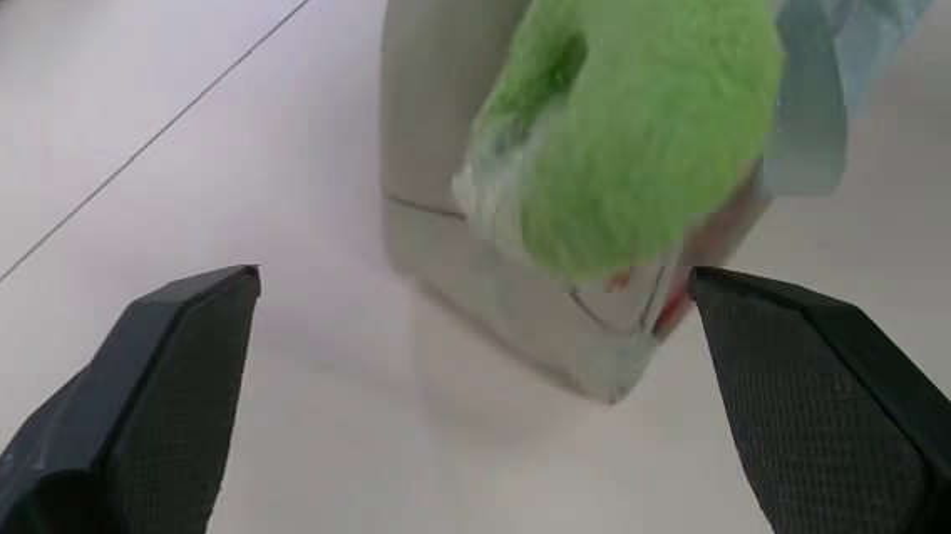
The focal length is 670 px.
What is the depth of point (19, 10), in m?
0.351
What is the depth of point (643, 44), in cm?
7.7
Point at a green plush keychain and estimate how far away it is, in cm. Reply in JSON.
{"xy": [625, 121], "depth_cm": 7.5}
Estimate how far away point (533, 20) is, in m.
0.091
